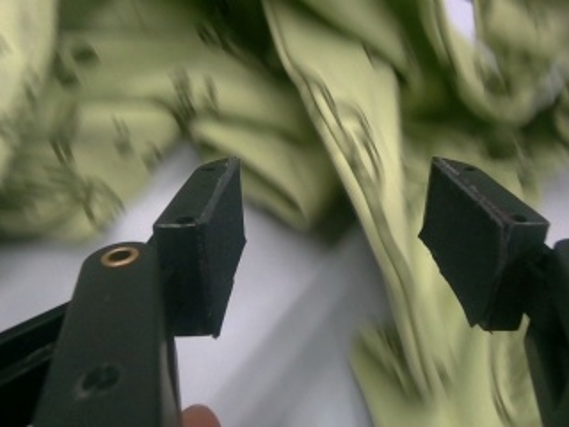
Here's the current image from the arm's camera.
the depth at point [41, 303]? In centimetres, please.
Approximately 12.3 centimeters.
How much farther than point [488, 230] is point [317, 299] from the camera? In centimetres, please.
Approximately 5.9 centimeters.
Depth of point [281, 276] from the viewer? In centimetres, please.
Approximately 14.0 centimeters.
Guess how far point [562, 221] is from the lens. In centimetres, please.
Approximately 18.5 centimeters.
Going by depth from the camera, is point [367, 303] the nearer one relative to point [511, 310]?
No.
